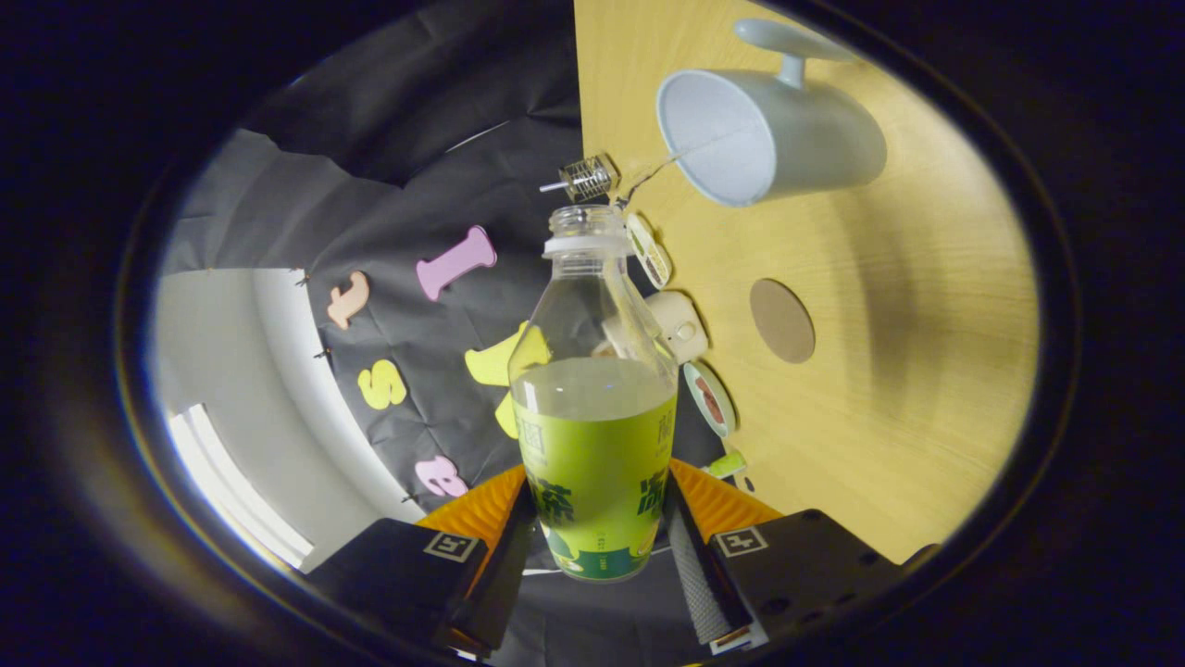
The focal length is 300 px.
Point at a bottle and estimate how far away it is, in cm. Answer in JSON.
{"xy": [594, 369], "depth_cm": 8.7}
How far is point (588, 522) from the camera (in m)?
0.09
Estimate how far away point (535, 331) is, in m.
0.09
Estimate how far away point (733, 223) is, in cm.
31.3
